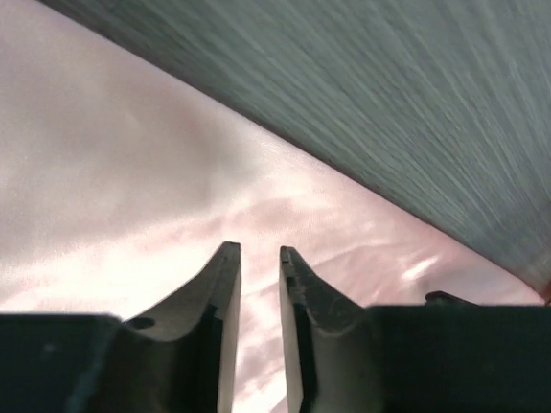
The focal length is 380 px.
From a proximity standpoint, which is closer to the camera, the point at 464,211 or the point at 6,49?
the point at 6,49

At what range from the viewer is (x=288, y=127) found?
157 millimetres

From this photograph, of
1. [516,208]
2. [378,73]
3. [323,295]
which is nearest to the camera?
[323,295]

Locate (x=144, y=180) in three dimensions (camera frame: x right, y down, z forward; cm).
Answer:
(-5.1, -1.0, 14.5)

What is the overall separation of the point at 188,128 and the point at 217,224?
50 mm

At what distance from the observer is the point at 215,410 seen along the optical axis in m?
0.081

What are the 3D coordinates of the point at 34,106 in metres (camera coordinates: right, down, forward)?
(-0.076, -0.031, 0.116)

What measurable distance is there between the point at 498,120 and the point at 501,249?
0.459 feet

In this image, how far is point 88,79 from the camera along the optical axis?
117 millimetres

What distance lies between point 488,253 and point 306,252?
175mm

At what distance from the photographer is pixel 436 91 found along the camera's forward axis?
0.582 feet

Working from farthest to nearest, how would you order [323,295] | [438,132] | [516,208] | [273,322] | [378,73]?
[516,208] > [273,322] > [438,132] > [378,73] > [323,295]

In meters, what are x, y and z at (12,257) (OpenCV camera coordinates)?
(-0.102, 0.020, 0.143)

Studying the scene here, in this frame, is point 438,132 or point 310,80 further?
point 438,132

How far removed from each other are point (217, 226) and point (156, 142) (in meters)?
0.051

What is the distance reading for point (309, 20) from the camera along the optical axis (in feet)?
0.440

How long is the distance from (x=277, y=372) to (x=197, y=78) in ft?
0.738

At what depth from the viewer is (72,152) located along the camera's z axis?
0.422ft

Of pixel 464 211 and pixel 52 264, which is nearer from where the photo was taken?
pixel 52 264

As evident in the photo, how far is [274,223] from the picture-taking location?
0.187 metres

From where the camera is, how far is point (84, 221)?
146mm

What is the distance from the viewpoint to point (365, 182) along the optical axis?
0.195 metres

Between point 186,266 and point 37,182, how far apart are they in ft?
0.247
